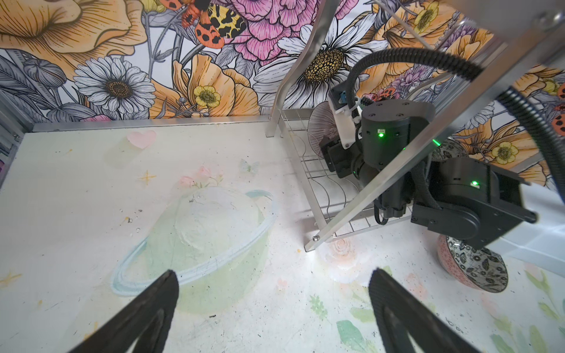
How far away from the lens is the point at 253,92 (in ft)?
1.610

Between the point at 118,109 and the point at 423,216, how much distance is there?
57.2cm

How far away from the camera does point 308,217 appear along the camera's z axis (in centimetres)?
39.9

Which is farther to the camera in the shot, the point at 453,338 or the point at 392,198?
the point at 392,198

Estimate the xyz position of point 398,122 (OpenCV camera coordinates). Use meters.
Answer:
(0.120, -0.043, 0.192)

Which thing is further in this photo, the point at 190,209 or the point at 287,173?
the point at 287,173

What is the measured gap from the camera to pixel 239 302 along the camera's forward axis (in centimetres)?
29.8

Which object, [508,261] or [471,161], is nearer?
[471,161]

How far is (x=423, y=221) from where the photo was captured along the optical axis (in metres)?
0.214

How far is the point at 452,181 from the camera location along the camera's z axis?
19.8cm

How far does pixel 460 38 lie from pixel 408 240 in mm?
547

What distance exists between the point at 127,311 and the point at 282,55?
1.540 feet

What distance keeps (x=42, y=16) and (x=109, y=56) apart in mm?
82

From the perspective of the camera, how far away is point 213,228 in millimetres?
349

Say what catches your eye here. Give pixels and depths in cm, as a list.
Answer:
- pink-sided bowl [472, 265]: 39.6 cm

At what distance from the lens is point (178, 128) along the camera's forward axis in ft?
1.475

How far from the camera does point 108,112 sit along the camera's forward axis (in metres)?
0.431

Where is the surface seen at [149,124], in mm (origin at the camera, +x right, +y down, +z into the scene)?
(-286, -97, 451)
